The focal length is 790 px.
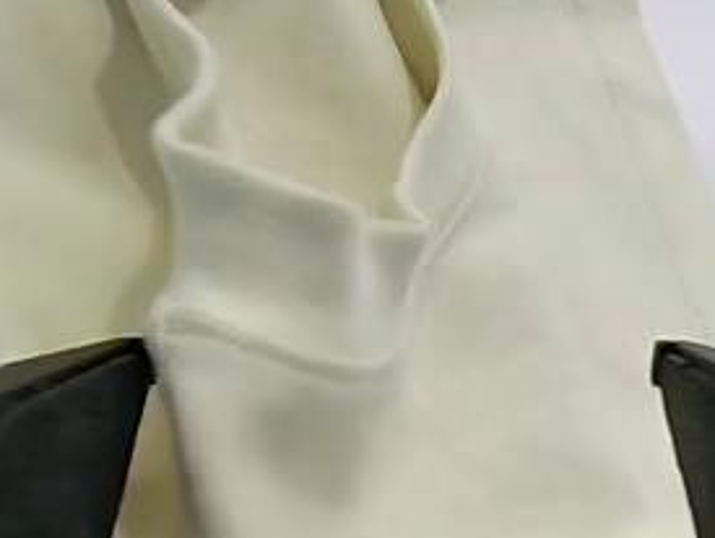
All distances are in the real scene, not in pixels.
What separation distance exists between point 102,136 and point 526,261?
0.07m

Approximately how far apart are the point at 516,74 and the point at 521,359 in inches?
2.72

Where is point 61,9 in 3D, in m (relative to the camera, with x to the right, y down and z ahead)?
(-0.045, -0.040, 0.127)

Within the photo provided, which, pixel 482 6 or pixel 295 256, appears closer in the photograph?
pixel 295 256

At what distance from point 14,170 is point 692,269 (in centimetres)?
13.3

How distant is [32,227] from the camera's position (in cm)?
10.9

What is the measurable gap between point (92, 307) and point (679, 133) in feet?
0.46

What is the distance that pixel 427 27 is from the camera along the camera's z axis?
0.500 feet

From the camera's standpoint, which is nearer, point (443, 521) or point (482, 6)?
point (443, 521)

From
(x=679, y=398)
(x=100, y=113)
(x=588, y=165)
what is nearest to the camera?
(x=679, y=398)

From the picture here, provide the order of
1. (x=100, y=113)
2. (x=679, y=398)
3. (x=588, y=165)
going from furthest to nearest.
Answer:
(x=588, y=165), (x=100, y=113), (x=679, y=398)

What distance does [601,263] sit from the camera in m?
0.15

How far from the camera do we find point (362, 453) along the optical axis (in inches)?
4.29

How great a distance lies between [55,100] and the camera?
0.12 metres

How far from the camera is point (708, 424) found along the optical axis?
84 mm

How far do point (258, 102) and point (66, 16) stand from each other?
31 millimetres

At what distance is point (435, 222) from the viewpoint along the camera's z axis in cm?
13.5

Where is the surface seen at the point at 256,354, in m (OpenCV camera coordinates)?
(-0.013, 0.011, 0.103)

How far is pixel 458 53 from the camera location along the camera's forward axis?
0.17 meters

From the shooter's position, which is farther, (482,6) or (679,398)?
(482,6)

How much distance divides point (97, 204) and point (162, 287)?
15mm

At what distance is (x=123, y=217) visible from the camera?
4.54 inches

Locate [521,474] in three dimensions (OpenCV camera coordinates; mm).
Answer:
(26, 33, 123)
